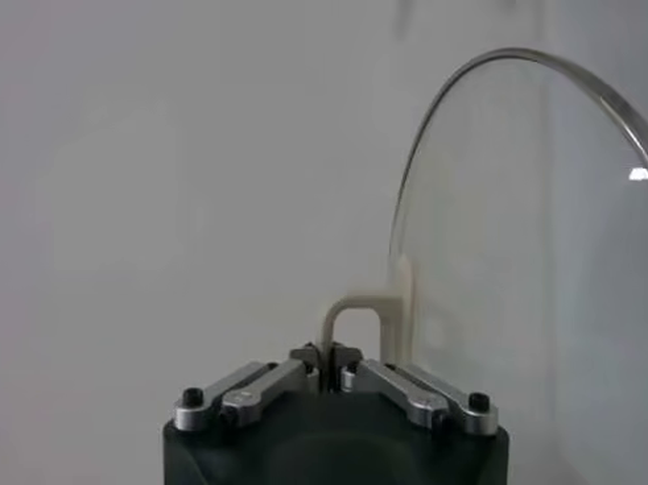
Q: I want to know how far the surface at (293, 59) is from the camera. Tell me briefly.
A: It's roughly 21.0 in from the lens.
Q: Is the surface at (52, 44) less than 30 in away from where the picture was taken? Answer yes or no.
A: Yes.
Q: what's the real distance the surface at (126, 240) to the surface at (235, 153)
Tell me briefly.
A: Straight line: 7.5 in.
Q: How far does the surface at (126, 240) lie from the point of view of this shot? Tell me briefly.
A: It's roughly 22.6 in from the lens.
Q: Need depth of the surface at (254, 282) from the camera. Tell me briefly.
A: Approximately 22.0 in.
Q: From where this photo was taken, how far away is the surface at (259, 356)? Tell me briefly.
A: It's 22.2 in away.
